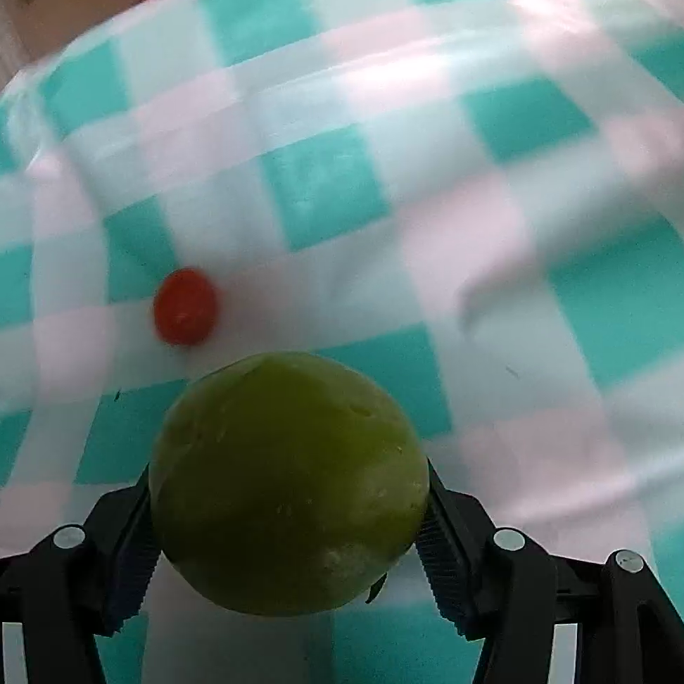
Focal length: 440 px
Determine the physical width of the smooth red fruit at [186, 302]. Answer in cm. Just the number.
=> 3.5
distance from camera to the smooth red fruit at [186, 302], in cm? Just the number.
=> 21.7
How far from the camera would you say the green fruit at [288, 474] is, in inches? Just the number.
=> 3.0
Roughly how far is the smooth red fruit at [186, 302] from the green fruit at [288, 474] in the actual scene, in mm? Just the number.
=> 157
